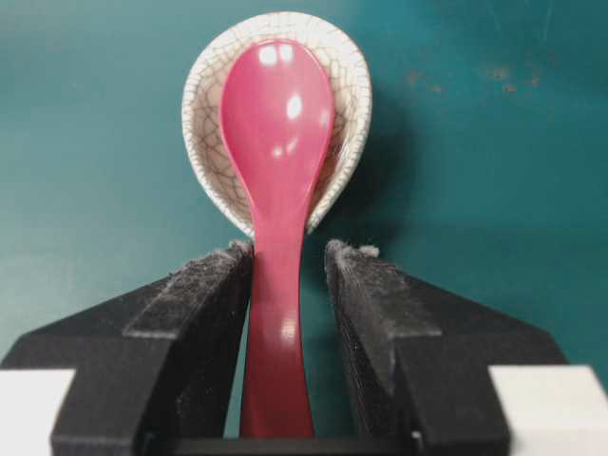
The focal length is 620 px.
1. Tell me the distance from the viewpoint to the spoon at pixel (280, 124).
20.2 centimetres, roughly.
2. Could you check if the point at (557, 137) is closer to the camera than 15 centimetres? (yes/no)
no
